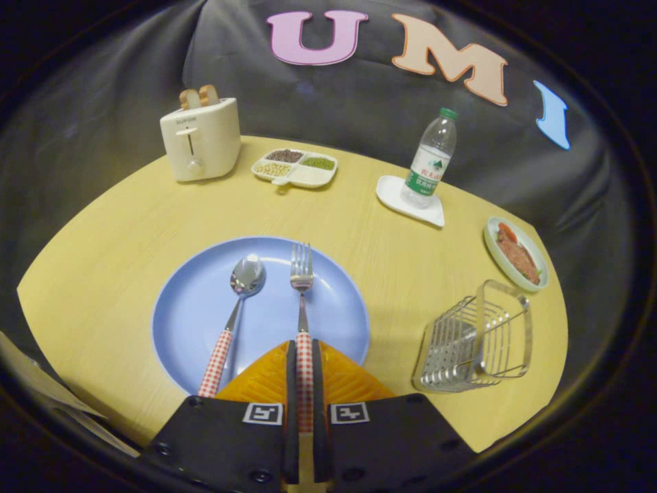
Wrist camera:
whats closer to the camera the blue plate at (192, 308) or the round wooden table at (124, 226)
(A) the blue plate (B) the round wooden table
(A)
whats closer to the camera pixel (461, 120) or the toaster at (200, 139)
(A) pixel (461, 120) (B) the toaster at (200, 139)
(B)
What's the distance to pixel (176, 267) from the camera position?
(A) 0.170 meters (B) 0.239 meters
(B)
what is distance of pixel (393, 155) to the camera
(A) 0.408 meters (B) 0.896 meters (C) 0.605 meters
(C)
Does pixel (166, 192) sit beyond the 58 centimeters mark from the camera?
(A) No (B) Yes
(A)
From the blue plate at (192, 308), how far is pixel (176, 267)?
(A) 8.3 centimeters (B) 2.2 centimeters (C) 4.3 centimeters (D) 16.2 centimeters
(A)
